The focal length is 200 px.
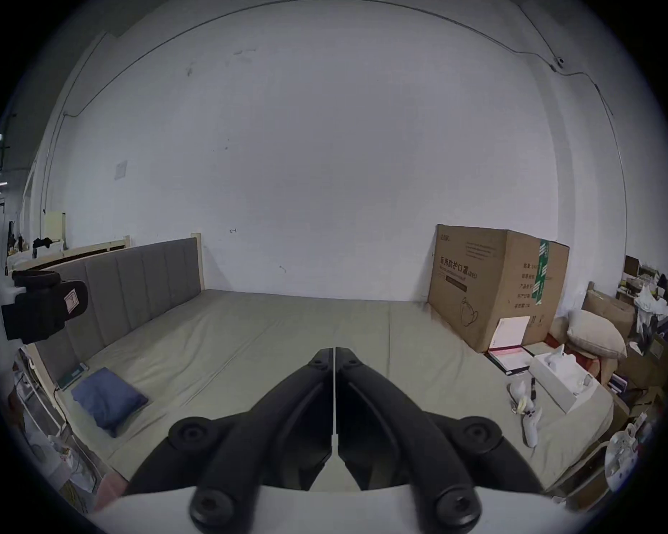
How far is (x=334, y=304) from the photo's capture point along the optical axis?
1.129m

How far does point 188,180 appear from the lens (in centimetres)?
108.9

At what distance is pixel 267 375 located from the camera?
1.742ft

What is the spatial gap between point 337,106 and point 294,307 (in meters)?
1.209

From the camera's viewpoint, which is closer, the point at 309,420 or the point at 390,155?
the point at 309,420

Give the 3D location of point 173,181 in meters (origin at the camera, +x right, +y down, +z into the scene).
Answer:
(-1.152, -0.618, 1.084)

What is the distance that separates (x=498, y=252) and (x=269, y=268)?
3.861 feet

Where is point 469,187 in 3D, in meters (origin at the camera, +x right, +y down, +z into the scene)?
(0.850, -0.496, 1.036)

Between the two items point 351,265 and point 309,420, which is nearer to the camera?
point 309,420

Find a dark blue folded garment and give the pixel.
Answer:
(109,400)

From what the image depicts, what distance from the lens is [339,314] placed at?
994mm

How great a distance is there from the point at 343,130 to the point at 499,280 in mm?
1103

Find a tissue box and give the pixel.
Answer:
[564,377]

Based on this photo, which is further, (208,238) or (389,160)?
(208,238)

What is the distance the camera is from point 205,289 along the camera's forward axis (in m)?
1.233

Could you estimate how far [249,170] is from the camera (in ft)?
3.559

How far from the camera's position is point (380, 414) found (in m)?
0.054

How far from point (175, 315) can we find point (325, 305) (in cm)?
80.2

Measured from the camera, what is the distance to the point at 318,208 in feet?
3.709
